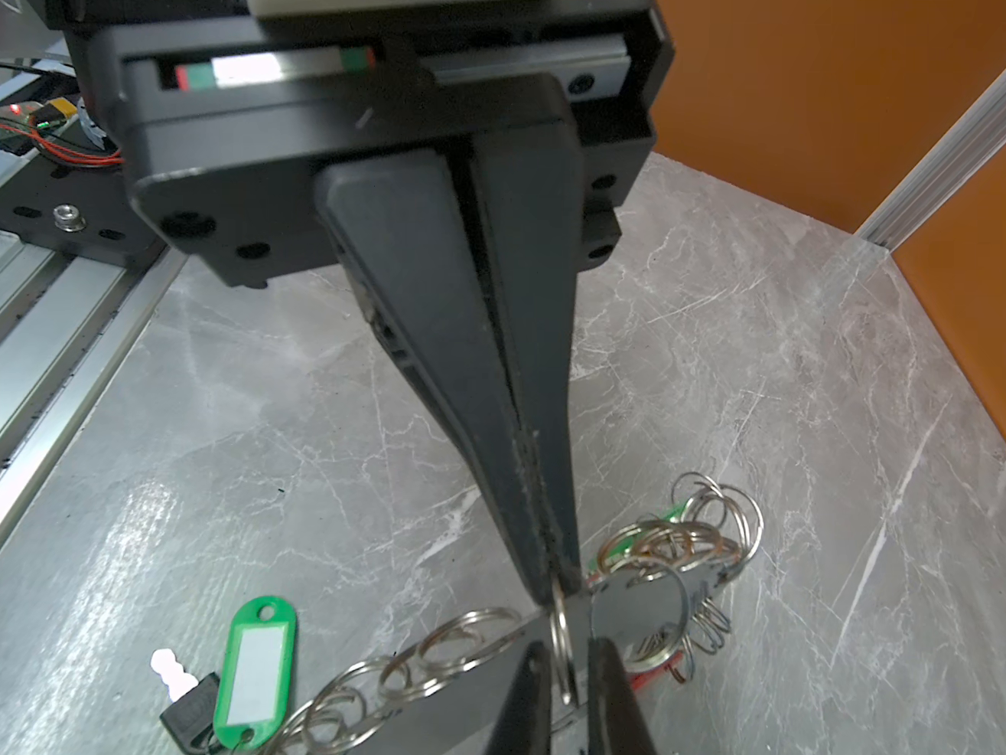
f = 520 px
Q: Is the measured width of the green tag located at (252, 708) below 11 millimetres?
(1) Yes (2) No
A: 2
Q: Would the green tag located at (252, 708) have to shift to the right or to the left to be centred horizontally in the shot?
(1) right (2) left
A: 1
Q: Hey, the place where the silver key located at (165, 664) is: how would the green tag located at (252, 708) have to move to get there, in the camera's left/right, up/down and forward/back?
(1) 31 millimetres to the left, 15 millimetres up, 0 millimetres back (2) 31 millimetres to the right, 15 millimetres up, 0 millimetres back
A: 1
